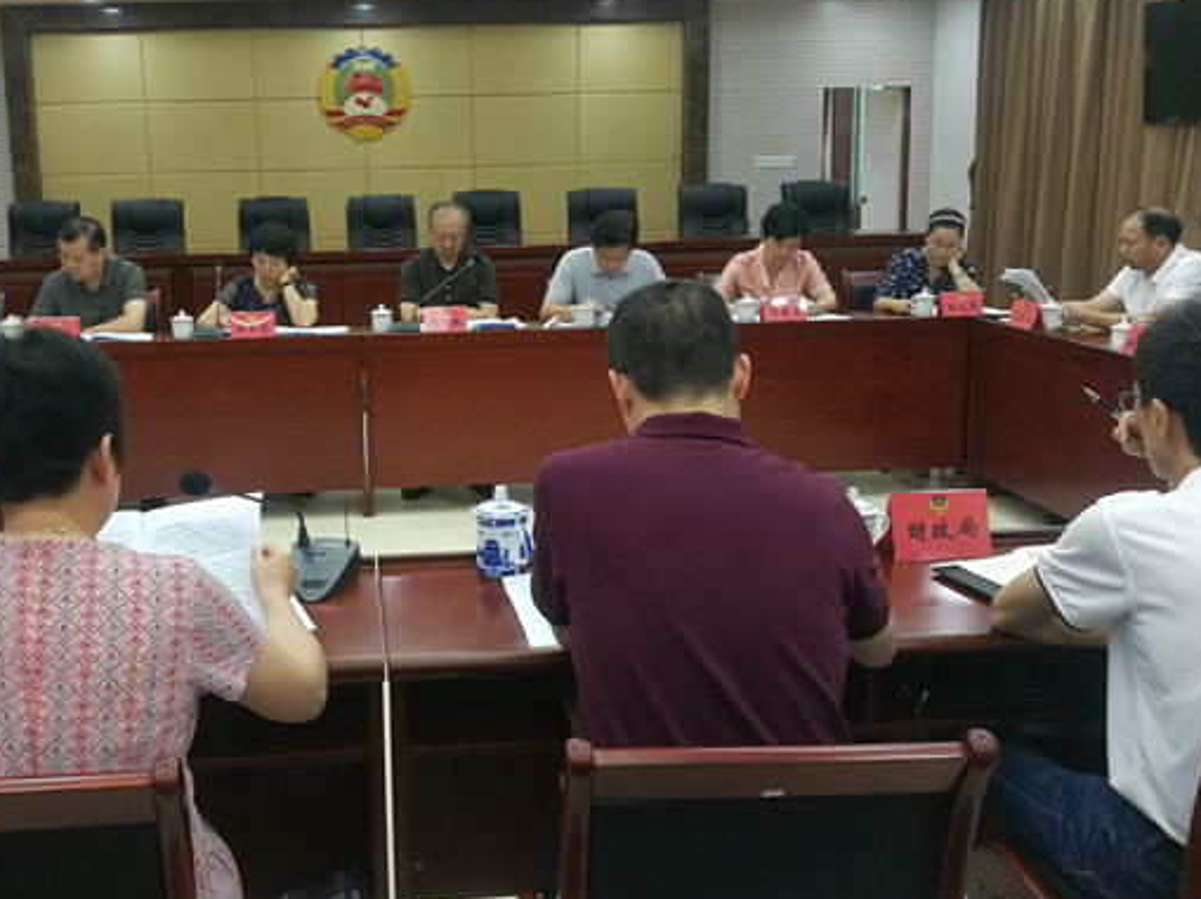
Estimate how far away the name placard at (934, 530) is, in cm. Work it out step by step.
Edge pixels: (890, 525), (989, 526)
Real size across the line of sight ≈ 16.6 cm
Size in pixels = √((989 − 890)² + (526 − 525)²) = 99 px
Focal length ≈ 1290 px
Depth = focal length × real size ÷ size in pixels = 1290 × 16.6 ÷ 99 = 216.3 cm
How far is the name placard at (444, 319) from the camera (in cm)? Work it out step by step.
Edge pixels: (420, 320), (468, 318)
Real size across the line of sight ≈ 19.8 cm
Size in pixels = √((468 − 420)² + (320 − 318)²) = 48 px
Depth = focal length × real size ÷ size in pixels = 1290 × 19.8 ÷ 48 = 532.1 cm
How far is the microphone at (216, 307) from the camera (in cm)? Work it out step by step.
Edge pixels: (220, 268), (196, 329)
Real size across the line of sight ≈ 26.2 cm
Size in pixels = √((220 − 196)² + (329 − 268)²) = 66 px
Depth = focal length × real size ÷ size in pixels = 1290 × 26.2 ÷ 66 = 512.1 cm
